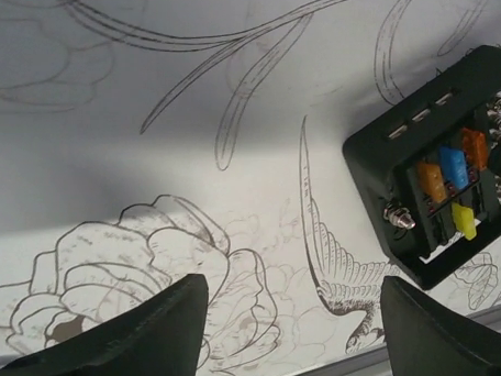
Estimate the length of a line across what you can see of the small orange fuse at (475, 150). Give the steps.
Physical size ≈ 1.8 cm
Edge pixels: (472, 130), (479, 170)
Apparent size = sqrt((479 - 472)^2 + (170 - 130)^2) = 41 px
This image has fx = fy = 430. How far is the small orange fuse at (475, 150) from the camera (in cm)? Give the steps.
Distance = focal length * physical size / apparent size = 430 * 1.8 / 41 = 18.9 cm
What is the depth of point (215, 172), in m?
0.169
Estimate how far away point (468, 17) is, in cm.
18.6
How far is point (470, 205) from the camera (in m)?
0.207
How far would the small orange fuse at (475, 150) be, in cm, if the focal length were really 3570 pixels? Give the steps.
Distance = focal length * physical size / apparent size = 3570 * 1.8 / 41 = 156.7 cm
